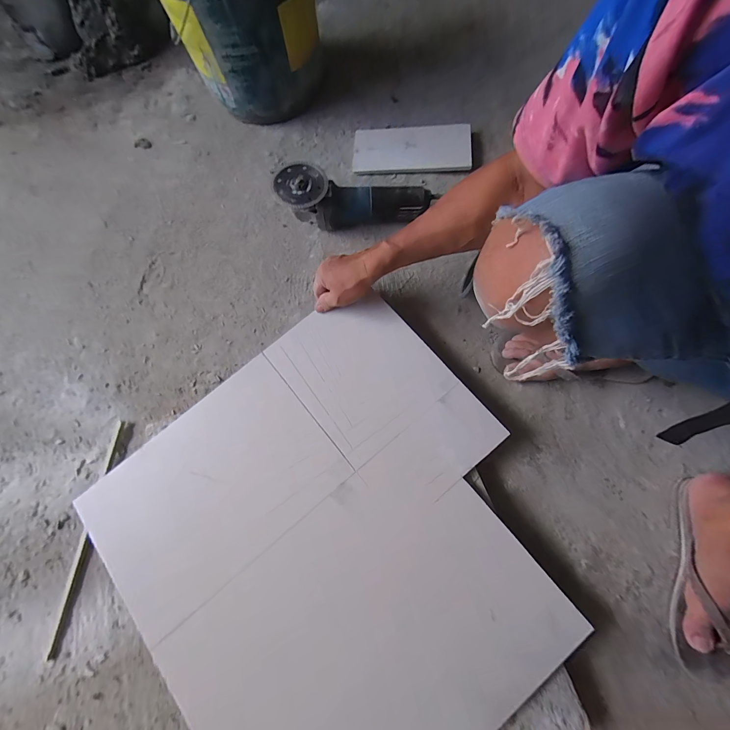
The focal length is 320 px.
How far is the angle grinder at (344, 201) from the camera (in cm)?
60.3
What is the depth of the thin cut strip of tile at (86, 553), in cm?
52.3
